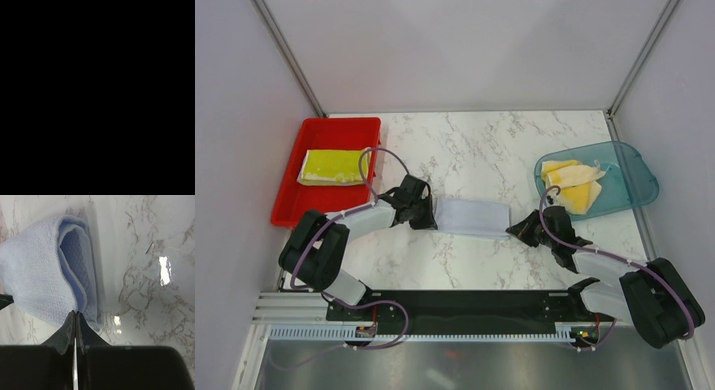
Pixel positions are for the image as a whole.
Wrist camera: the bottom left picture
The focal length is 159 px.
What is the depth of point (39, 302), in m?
0.212
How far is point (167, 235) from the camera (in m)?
0.099
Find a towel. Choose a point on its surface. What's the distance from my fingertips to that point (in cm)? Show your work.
Where the fingertips would meet: pixel (76, 315), depth ≈ 14.9 cm
Towel: pixel (38, 276), depth ≈ 19.4 cm
Forward = object depth − fingertip depth = 19.4 − 14.9 = 4.5 cm
Right of the fingertips ≈ -4.7 cm
Down from the fingertips ≈ -4.1 cm
Total distance = √(forward² + right² + down²) = √(4.5² + (-4.7)² + (-4.1)²) = 7.7 cm
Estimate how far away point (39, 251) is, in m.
0.172
